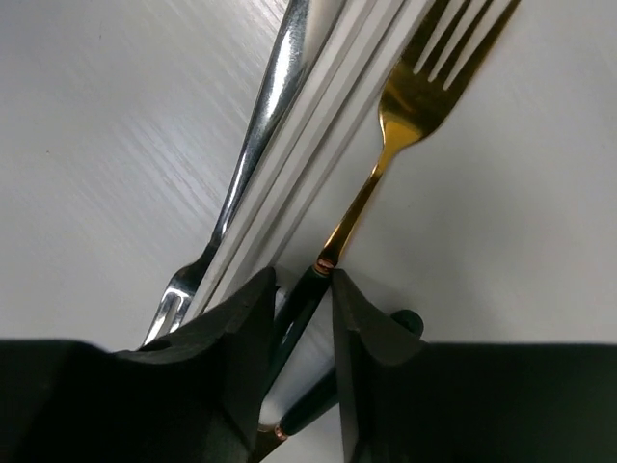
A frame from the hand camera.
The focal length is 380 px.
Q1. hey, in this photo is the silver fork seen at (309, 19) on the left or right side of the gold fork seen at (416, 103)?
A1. left

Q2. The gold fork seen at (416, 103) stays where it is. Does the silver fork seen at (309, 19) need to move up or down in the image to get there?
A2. down

